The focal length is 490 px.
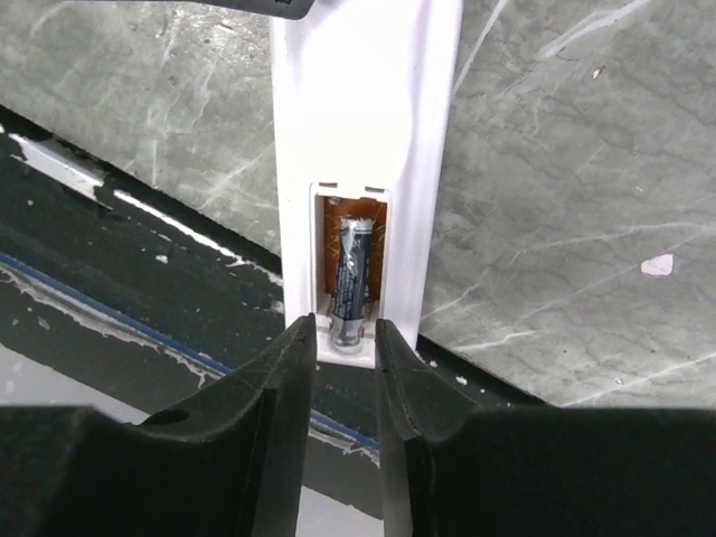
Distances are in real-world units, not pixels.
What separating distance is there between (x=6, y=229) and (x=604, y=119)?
224 millimetres

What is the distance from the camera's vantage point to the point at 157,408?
0.242m

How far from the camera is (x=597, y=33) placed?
0.411 feet

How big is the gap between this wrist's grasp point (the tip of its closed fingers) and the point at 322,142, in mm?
55

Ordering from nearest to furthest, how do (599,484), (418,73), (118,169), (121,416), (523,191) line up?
(599,484), (418,73), (523,191), (118,169), (121,416)

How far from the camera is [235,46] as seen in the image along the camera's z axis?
143mm

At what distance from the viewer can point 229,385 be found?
0.091 metres

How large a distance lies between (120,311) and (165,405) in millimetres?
55

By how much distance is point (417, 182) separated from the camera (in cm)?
13.8

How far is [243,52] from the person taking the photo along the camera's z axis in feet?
0.471

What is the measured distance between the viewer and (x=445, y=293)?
18.0 cm

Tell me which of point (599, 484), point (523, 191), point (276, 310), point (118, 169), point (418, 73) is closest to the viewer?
point (599, 484)

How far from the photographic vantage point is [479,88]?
0.453ft

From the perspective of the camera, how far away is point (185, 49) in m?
0.146

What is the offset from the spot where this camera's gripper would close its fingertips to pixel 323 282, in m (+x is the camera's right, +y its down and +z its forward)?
(-0.007, -0.013, 0.014)

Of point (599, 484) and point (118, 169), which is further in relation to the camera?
point (118, 169)

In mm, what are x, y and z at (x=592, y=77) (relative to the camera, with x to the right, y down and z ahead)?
(64, -52, 132)

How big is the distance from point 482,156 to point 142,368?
0.582 feet

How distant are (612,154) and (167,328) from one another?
184 millimetres

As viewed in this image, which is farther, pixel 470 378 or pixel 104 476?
pixel 470 378

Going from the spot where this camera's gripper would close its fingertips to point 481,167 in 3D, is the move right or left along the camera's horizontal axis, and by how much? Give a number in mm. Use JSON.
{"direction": "right", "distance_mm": 43}

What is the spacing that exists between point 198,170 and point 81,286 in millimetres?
86

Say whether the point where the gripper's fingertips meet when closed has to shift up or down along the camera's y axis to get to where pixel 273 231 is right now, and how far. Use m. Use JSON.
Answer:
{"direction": "up", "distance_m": 0.032}

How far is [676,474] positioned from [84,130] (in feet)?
0.619

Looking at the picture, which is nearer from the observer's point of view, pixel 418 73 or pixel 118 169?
pixel 418 73

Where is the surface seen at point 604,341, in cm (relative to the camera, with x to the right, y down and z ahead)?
(9.2, 2.7, 18.0)

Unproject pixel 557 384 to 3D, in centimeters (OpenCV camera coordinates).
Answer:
(8.1, 4.7, 19.5)
